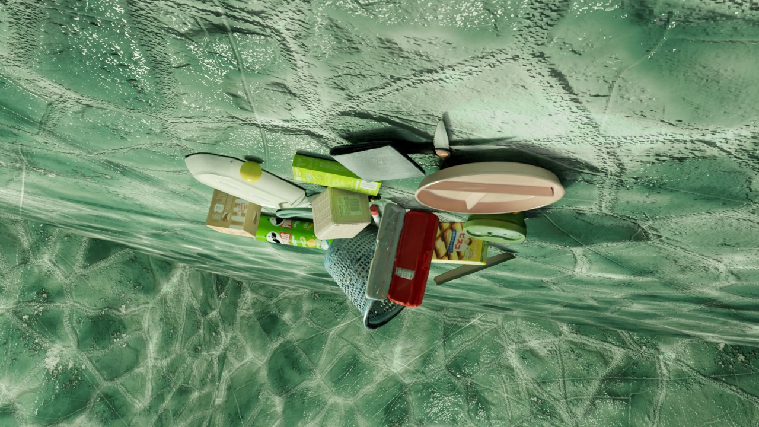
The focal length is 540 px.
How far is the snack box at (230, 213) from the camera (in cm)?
126.9
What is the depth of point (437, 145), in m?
0.787
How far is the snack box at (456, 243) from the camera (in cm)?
119.2
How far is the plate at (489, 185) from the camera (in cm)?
85.8
